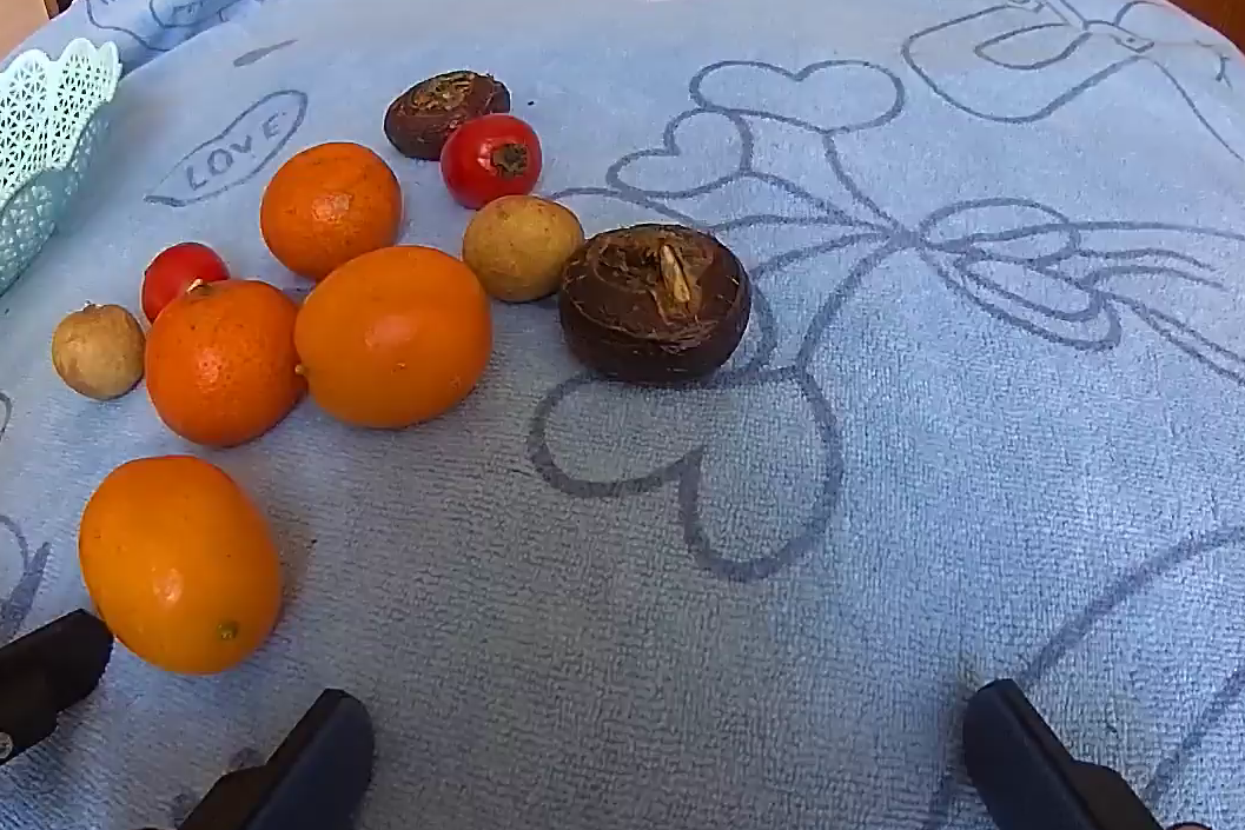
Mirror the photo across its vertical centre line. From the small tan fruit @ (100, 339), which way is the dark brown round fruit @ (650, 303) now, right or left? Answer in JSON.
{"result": "left"}
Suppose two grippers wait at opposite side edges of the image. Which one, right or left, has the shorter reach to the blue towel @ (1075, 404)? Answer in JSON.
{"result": "right"}
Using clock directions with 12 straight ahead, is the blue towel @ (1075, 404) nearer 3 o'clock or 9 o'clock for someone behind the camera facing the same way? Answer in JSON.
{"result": "3 o'clock"}
